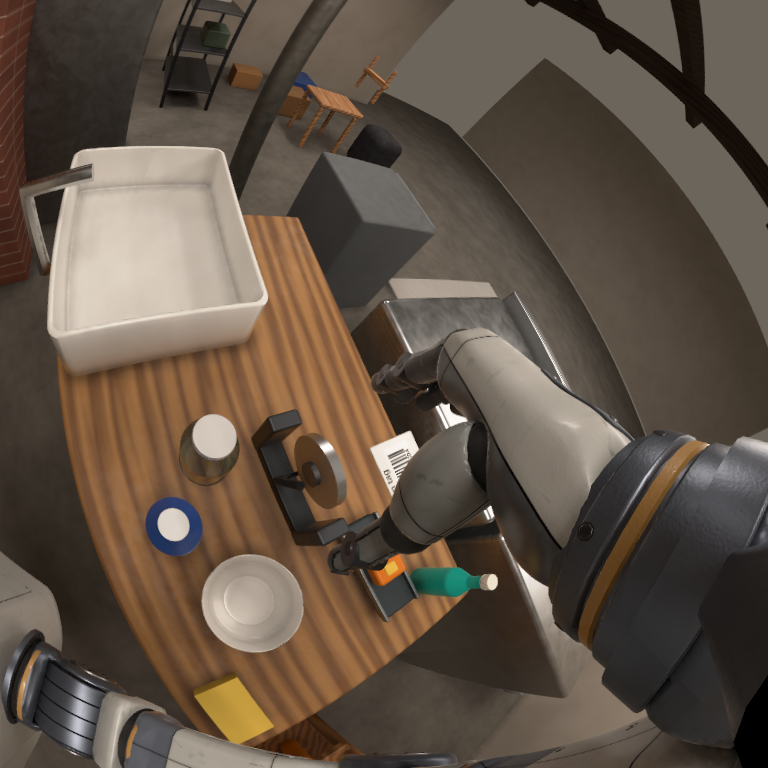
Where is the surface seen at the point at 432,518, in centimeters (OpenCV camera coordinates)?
(1.5, 4.3, 10.2)

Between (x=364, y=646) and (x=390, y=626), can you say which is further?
(x=390, y=626)

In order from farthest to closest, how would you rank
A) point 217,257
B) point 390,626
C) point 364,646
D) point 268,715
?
point 217,257 → point 390,626 → point 364,646 → point 268,715

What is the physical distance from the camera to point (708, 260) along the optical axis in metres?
3.866

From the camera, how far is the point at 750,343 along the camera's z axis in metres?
3.532

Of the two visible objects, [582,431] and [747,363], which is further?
[747,363]

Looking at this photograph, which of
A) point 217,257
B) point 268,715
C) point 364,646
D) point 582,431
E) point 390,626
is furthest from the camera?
point 217,257

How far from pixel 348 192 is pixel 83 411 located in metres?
1.349

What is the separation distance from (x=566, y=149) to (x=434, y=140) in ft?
9.497

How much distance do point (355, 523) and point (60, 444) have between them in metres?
1.245

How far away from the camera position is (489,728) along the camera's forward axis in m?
1.303

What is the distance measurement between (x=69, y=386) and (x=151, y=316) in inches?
9.37

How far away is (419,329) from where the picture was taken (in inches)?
37.58

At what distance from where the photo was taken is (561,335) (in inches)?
164.23

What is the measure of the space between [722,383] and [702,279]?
1.933m

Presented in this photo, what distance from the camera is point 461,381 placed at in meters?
0.116

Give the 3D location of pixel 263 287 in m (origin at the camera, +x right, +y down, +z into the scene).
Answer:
(-0.234, -0.187, 0.618)

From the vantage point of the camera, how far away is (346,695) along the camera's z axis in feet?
3.583

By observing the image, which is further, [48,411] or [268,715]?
[48,411]

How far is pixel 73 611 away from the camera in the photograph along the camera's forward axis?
0.677 meters

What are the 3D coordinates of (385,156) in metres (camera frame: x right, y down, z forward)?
(0.014, -2.131, 2.720)

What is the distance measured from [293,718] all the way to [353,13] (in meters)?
5.927

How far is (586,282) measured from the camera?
19.152 ft
